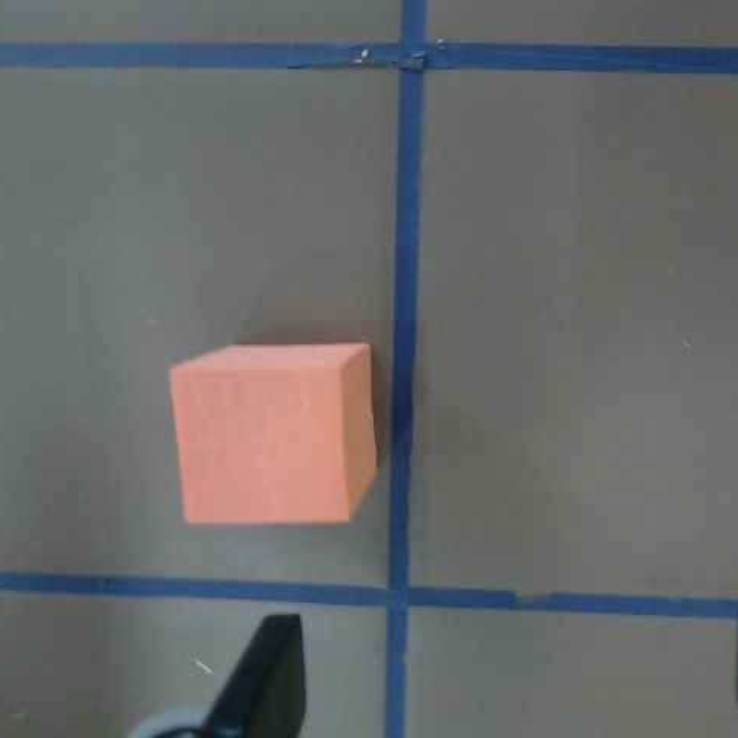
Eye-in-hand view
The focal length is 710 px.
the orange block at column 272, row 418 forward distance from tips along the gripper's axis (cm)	9
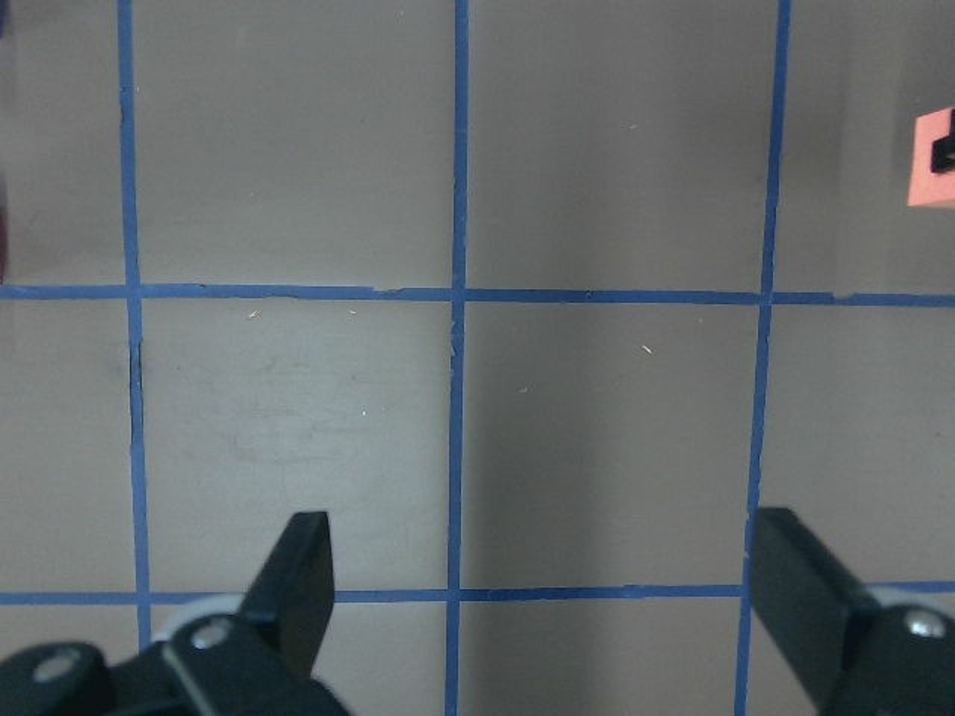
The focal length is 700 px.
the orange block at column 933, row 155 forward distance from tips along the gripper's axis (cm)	29
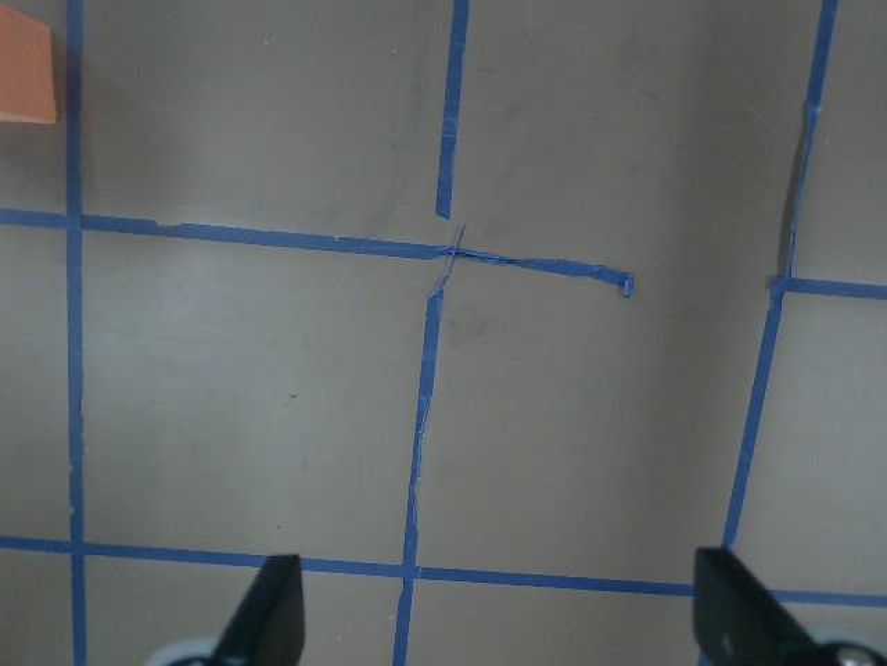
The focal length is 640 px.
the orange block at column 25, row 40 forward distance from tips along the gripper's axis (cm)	23
